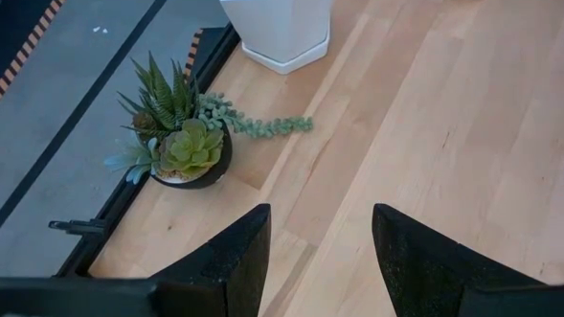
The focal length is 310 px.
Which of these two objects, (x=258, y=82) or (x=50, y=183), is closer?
(x=258, y=82)

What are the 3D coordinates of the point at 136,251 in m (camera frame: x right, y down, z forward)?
(-0.174, 0.111, 0.373)

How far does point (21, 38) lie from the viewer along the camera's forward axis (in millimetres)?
2172

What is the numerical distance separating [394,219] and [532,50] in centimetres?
41.6

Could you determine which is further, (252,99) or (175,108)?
(252,99)

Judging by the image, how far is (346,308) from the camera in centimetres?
30.8

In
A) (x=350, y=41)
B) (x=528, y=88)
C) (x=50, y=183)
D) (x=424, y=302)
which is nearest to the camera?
(x=424, y=302)

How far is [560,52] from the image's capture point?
1.173ft

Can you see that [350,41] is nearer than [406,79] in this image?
No

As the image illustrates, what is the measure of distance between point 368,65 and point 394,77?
37mm

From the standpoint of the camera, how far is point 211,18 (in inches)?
66.25

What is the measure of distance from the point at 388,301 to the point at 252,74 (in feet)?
1.069

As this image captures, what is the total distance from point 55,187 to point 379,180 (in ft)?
5.327

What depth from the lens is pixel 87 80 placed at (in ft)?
5.660

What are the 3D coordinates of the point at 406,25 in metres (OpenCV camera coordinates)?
(0.169, -0.181, 0.415)

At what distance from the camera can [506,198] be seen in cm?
31.4

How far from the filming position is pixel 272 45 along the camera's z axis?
0.374 m

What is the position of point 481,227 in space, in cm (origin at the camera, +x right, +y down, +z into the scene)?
(20.4, 7.1, 30.9)

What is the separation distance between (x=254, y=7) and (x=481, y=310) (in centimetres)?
32.5

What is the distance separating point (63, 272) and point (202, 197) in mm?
178

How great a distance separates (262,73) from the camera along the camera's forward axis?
43.1cm

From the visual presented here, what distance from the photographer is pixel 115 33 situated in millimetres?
1822

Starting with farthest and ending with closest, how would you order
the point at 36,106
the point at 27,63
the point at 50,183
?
the point at 27,63 → the point at 36,106 → the point at 50,183
